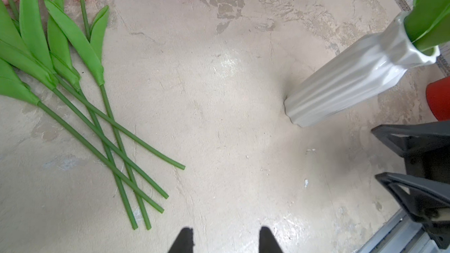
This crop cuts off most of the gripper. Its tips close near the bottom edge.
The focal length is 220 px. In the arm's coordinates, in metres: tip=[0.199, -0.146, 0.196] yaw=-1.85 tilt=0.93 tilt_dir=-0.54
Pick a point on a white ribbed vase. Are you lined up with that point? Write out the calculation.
White ribbed vase: at (351, 80)
Spot straight below the gripper: (176, 226)
Error right in the picture ≈ 0.162 m
Error up in the picture ≈ 0.136 m
Picture right, in the arm's axes = (cos(yaw), sin(yaw)) = (cos(-1.85), sin(-1.85)) = (-0.276, -0.961)
Picture up, in the arm's axes = (-sin(yaw), cos(yaw)) = (0.961, -0.276)
Move = error right × picture right + error up × picture up = 0.162 × (-0.276, -0.961) + 0.136 × (0.961, -0.276) = (0.086, -0.193) m
Target = tip + move = (0.199, -0.146) + (0.086, -0.193) = (0.285, -0.339) m
Length of the move = √(0.086² + (-0.193)²) = 0.211 m
Lined up (within 0.02 m)? 0.211 ≥ 0.02, so no
